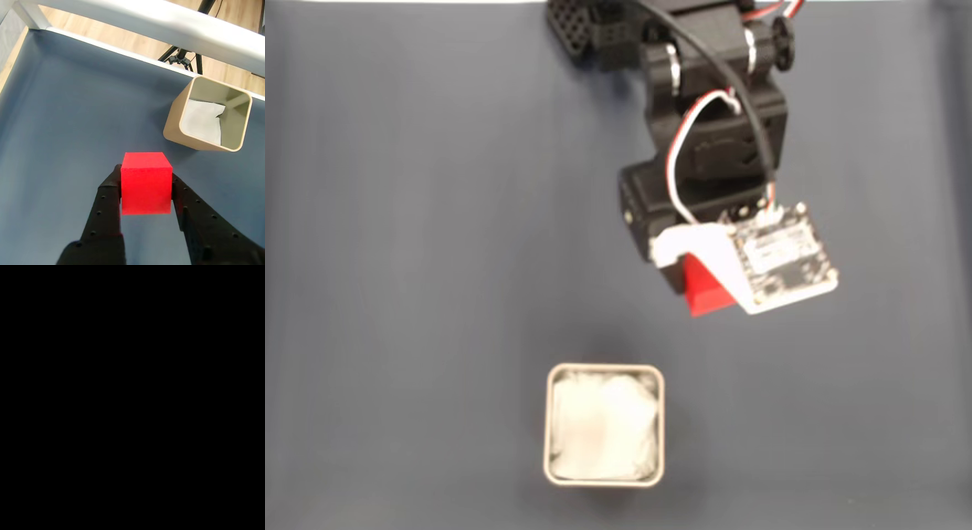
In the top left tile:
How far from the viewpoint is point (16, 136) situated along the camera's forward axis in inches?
10.72

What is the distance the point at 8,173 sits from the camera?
0.880 feet

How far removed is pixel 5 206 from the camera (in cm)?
26.7

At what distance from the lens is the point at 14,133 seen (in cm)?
27.2

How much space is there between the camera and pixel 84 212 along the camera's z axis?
0.272 meters
